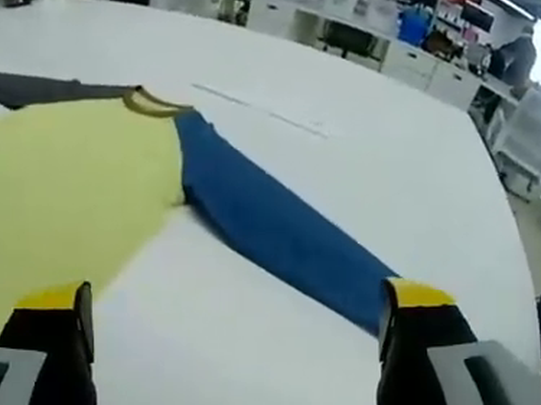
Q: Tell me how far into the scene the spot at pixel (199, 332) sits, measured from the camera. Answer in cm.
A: 24.1 cm.
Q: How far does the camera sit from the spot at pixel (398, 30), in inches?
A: 78.5 in.
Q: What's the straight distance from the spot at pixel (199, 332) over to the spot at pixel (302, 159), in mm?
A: 306 mm.
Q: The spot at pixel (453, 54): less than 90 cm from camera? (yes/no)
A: No.
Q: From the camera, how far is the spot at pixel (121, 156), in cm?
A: 36.9 cm.
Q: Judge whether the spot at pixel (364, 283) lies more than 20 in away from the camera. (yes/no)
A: No.
